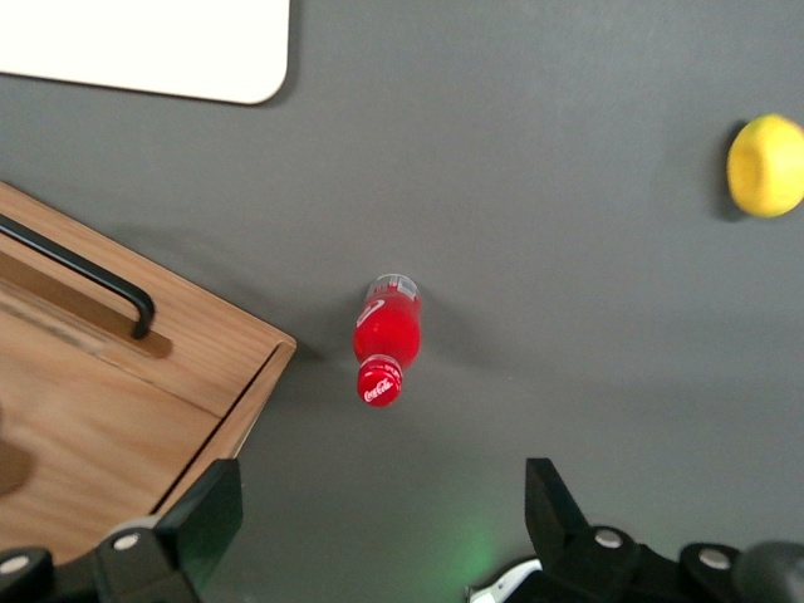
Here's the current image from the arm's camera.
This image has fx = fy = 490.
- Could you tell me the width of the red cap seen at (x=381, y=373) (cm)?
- around 2.6 cm
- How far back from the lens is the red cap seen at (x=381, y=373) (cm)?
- around 29.8 cm
